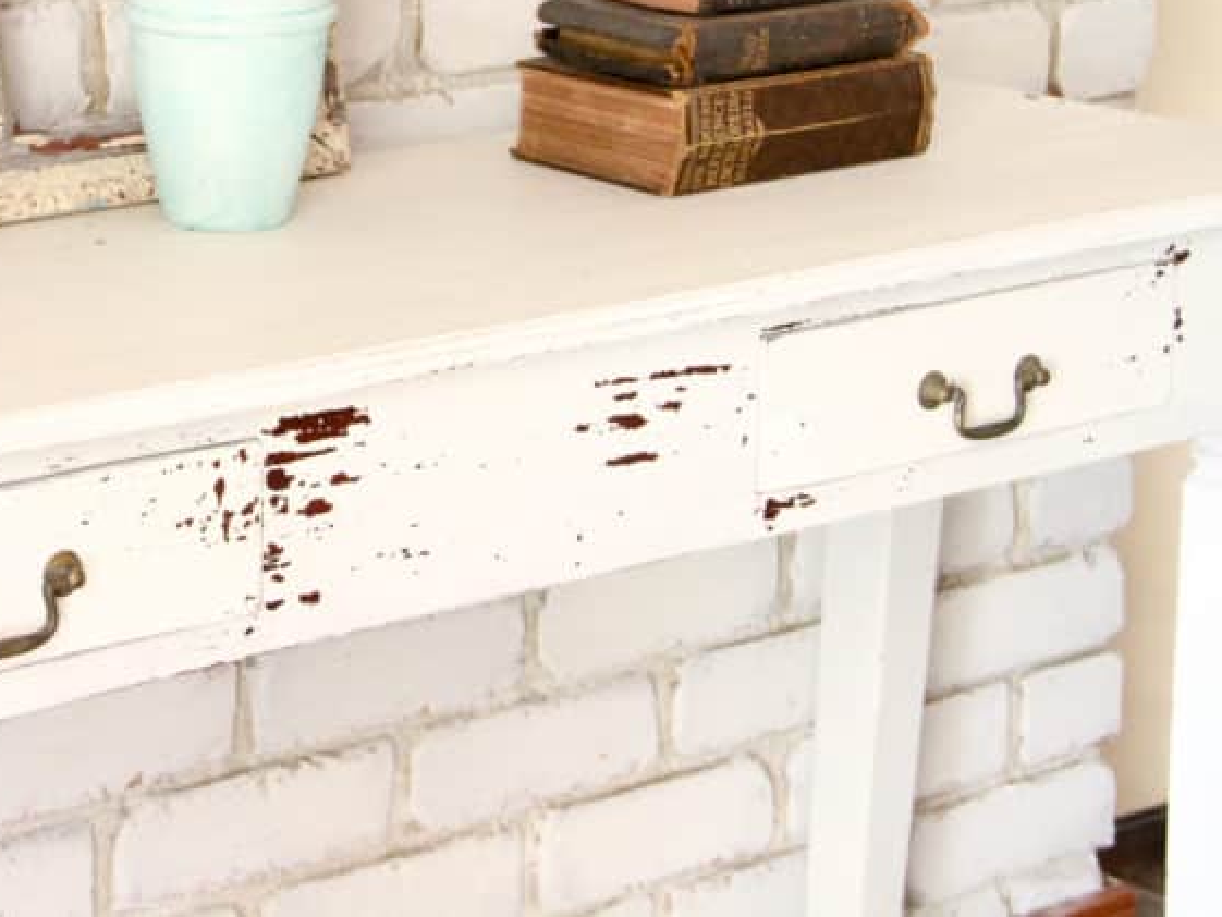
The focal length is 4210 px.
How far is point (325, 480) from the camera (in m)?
1.823
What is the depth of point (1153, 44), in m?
2.613
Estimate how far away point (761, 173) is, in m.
2.111
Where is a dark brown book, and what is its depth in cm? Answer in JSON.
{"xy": [724, 125], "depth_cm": 208.9}
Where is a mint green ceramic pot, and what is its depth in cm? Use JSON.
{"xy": [227, 70], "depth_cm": 198.3}
